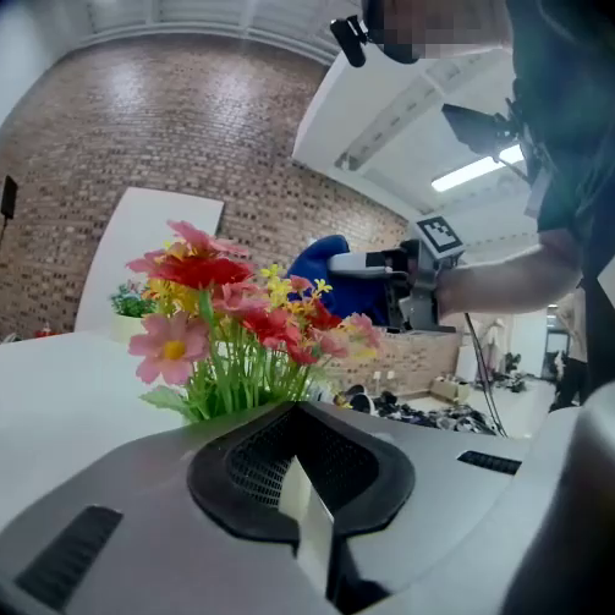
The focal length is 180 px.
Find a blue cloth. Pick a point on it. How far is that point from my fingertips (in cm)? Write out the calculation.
Where the fingertips would meet: at (306, 397), depth ≈ 11.0 cm
Blue cloth: at (351, 296), depth ≈ 24.0 cm
Forward = object depth - fingertip depth = 24.0 - 11.0 = 13.0 cm
Right of the fingertips ≈ 6.9 cm
Down from the fingertips ≈ -7.5 cm
Total distance = √(forward² + right² + down²) = √(13.0² + 6.9² + (-7.5)²) = 16.5 cm
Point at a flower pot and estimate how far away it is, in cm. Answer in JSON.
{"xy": [125, 327], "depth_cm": 43.3}
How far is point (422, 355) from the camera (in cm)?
227.0
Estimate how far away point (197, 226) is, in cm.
124.1
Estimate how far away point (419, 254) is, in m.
0.18
